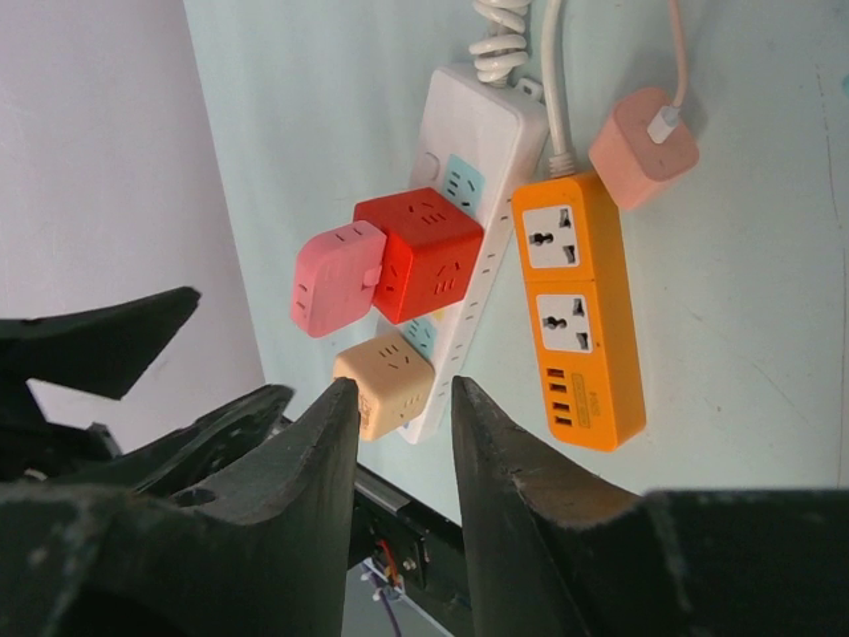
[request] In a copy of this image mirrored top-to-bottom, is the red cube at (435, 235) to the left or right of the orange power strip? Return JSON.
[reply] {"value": "left"}
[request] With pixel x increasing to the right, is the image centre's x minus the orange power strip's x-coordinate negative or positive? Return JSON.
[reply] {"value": "negative"}
